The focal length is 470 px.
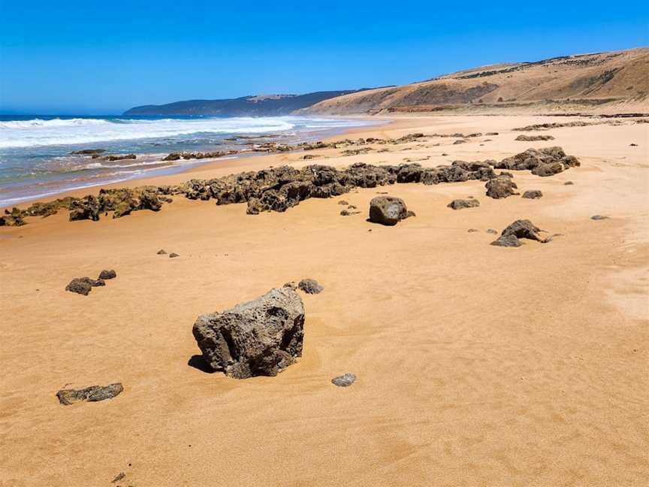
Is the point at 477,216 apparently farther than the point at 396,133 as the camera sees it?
No

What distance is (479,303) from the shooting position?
6.02 meters

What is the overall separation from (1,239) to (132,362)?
8.01 m

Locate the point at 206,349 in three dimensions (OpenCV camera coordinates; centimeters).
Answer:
(-114, 102, 459)

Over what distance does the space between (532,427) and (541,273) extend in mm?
3690

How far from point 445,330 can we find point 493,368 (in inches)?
37.4

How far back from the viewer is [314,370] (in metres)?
4.67

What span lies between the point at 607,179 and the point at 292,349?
1257cm

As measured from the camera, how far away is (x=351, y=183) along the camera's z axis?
14.6 meters

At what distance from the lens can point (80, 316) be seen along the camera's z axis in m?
6.00

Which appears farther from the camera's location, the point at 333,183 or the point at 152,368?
the point at 333,183

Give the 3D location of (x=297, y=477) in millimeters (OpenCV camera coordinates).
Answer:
(-182, 1595, 3227)

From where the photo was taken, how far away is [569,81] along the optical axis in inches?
3135

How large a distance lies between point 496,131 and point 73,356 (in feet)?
112

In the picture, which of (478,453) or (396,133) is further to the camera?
(396,133)

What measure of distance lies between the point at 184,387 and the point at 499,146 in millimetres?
21960

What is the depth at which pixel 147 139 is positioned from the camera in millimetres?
42875

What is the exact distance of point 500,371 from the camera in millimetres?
4438

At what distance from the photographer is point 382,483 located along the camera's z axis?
10.3ft

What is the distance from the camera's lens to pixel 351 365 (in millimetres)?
4738

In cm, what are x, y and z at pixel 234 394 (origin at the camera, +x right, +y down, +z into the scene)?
(-80, 135, 423)

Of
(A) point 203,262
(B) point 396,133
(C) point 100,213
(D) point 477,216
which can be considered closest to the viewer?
(A) point 203,262

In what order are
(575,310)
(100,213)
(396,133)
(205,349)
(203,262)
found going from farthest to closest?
(396,133) > (100,213) > (203,262) > (575,310) > (205,349)
